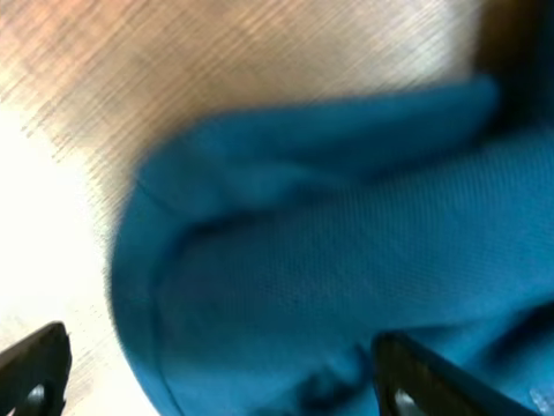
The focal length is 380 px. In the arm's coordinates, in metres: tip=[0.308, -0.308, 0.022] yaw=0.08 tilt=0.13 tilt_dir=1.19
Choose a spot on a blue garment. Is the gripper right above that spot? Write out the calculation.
Blue garment: at (344, 220)
Going straight down, the gripper lands at: (217, 302)
Error right in the picture ≈ 0.036 m
Error up in the picture ≈ 0.026 m
Picture right, in the arm's axes = (cos(yaw), sin(yaw)) = (cos(0.08), sin(0.08)) = (0.997, 0.080)
Picture up, in the arm's axes = (-sin(yaw), cos(yaw)) = (-0.080, 0.997)
Move = error right · picture right + error up · picture up = 0.036 · (0.997, 0.080) + 0.026 · (-0.080, 0.997) = (0.034, 0.029) m
New position = tip + move = (0.308, -0.308) + (0.034, 0.029) = (0.342, -0.279) m
Distance to move = √(0.034² + 0.029²) = 0.045 m
Lined up (within 0.02 m)? 0.045 ≥ 0.02, so no
